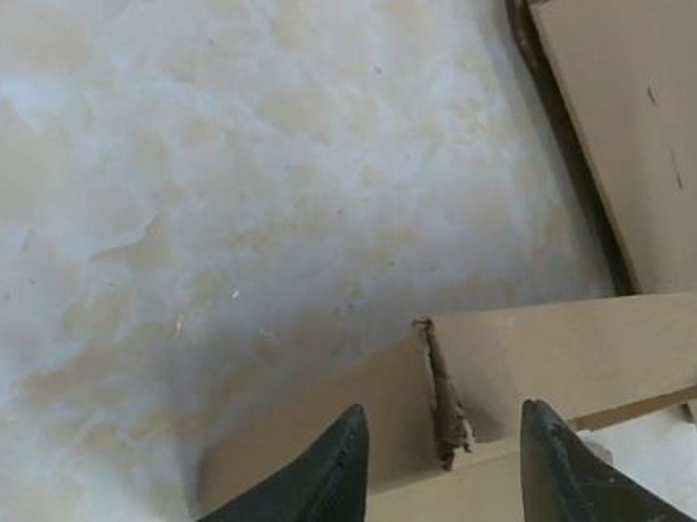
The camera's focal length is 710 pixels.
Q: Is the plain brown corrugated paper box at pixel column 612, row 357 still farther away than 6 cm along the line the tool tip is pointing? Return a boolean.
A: false
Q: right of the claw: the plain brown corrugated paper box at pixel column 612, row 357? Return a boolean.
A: true
